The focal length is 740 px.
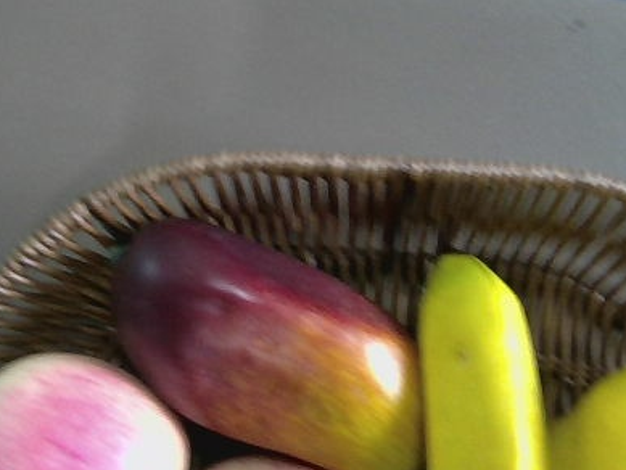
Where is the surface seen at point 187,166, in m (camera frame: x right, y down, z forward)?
(-0.042, -0.023, 0.246)

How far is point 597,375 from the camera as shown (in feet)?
0.920

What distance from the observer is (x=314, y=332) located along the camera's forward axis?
230 millimetres

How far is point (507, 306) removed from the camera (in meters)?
0.230

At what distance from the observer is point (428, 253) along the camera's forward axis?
278mm

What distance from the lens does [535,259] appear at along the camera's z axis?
27.4cm

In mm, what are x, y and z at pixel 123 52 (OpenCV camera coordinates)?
(-77, -74, 291)

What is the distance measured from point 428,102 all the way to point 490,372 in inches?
4.41

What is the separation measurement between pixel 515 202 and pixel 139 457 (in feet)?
0.467

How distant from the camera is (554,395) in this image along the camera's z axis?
28.2cm

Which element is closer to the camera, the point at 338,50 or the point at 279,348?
the point at 279,348

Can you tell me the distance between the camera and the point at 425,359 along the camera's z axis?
0.234 metres

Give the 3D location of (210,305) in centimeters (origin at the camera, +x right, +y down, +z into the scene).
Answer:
(-3.2, 2.1, 22.8)

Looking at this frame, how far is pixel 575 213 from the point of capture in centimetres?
24.9

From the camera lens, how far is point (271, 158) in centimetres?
24.4

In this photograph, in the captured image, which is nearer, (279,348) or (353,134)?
(279,348)

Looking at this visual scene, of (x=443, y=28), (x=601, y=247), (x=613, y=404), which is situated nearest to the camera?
(x=613, y=404)

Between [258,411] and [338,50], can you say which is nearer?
[258,411]

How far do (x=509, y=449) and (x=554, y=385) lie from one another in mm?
80

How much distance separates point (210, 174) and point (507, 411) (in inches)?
4.60

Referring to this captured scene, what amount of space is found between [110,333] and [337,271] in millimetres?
90

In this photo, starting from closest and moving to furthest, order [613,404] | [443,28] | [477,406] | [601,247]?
[477,406] → [613,404] → [601,247] → [443,28]

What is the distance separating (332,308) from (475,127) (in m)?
0.098
